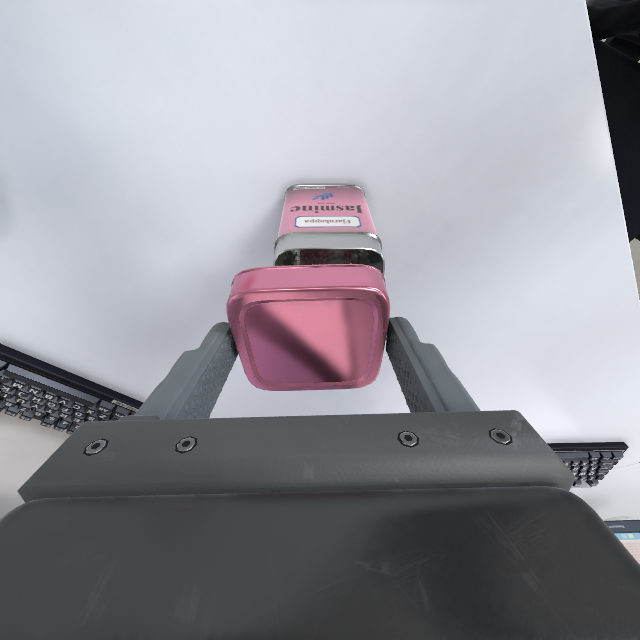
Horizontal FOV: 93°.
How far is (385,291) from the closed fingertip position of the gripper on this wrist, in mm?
50

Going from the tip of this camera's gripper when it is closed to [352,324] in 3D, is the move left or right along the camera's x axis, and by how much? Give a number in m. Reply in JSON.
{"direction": "right", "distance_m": 0.020}

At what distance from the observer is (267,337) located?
149mm

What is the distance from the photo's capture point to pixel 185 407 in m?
0.102

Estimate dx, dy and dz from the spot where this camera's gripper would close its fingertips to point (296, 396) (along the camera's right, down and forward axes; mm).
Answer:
(-34, 118, 333)

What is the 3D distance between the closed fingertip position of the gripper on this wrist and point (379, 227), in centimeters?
17.9

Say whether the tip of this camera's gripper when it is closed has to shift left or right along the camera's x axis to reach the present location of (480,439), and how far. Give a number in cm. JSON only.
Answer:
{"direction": "right", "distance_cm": 4.1}

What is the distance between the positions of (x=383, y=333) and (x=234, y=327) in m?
0.072

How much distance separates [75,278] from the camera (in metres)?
0.332

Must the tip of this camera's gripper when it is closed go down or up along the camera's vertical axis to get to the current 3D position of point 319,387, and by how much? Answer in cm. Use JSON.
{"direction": "down", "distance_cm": 3.1}

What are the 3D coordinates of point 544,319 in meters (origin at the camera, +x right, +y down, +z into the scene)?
(0.288, -0.001, 0.386)

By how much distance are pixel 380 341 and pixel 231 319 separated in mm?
73

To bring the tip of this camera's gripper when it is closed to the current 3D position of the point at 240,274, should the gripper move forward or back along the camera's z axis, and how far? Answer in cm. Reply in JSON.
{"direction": "back", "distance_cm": 2.2}

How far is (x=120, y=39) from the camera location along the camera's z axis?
0.665ft

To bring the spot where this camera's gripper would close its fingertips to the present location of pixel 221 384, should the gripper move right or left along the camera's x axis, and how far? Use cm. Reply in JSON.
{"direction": "left", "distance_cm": 4.1}

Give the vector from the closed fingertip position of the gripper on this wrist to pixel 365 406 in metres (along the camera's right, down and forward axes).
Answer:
(0.084, 0.141, 0.357)

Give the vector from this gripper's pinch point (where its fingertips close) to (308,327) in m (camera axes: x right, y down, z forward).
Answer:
(-0.001, -0.005, -0.019)

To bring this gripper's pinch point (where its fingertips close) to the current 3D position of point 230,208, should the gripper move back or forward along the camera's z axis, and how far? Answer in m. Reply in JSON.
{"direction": "forward", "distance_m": 0.118}

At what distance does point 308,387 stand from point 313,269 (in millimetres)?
74

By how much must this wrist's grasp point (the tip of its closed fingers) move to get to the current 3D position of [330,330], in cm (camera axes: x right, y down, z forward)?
(1.0, -0.4, -1.7)
